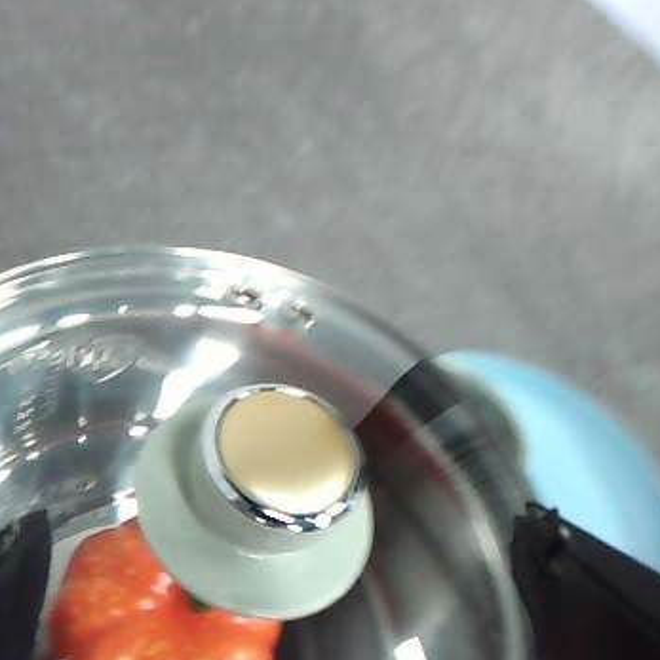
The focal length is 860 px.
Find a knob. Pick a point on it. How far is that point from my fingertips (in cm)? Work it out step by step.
Where the fingertips would meet: pixel (286, 535), depth ≈ 13.3 cm
Knob: pixel (257, 495), depth ≈ 21.6 cm
Forward = object depth - fingertip depth = 21.6 - 13.3 = 8.3 cm
Right of the fingertips ≈ -0.7 cm
Down from the fingertips ≈ 0.7 cm
Straight-line distance = √(forward² + right² + down²) = √(8.3² + (-0.7)² + 0.7²) = 8.4 cm
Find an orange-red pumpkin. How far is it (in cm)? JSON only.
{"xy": [160, 634], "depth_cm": 26.8}
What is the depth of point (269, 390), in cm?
23.8
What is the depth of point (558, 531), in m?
0.117
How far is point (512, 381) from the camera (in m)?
0.548
